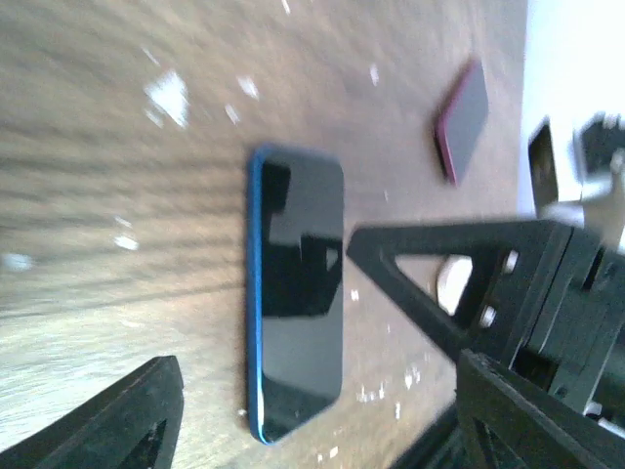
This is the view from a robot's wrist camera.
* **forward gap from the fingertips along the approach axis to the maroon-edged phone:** 31 cm
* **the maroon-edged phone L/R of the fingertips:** right
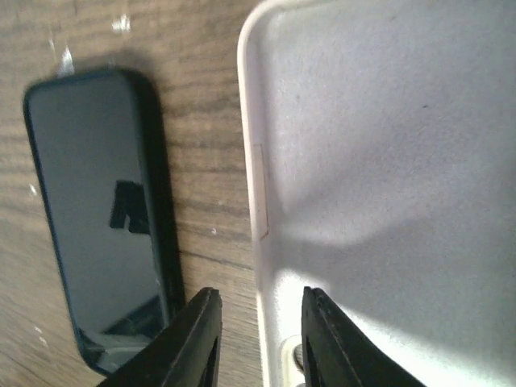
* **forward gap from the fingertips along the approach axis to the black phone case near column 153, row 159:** 4 cm
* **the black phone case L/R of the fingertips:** left
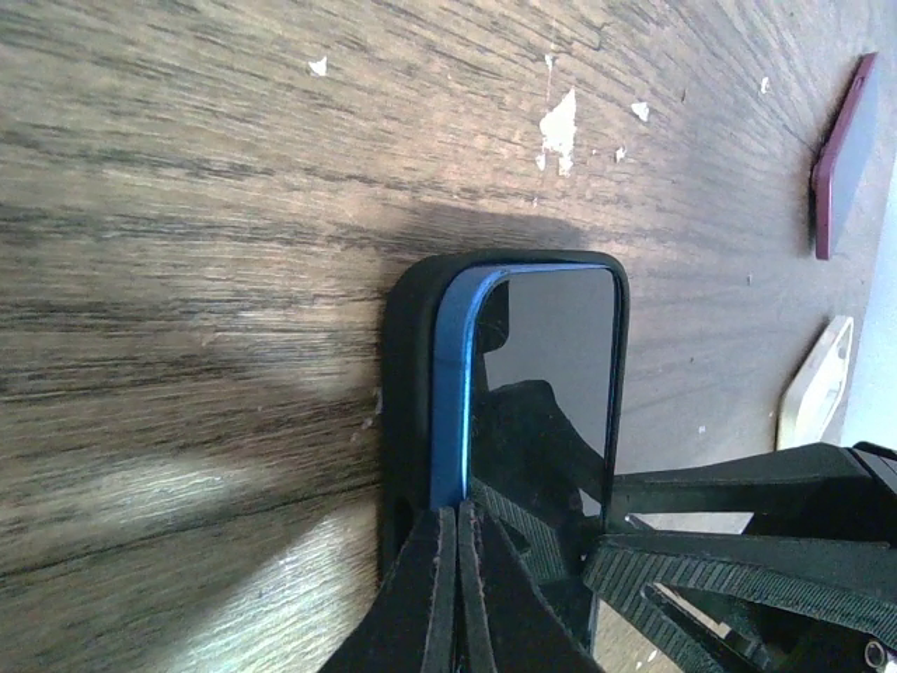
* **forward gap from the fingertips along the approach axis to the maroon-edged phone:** 27 cm
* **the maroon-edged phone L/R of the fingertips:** right
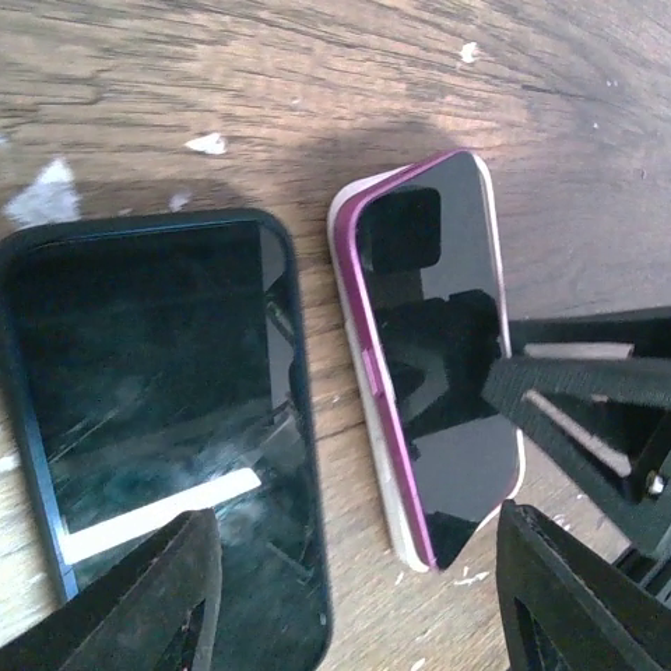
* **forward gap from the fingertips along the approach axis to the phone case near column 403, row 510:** 8 cm
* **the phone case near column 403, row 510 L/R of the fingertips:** right
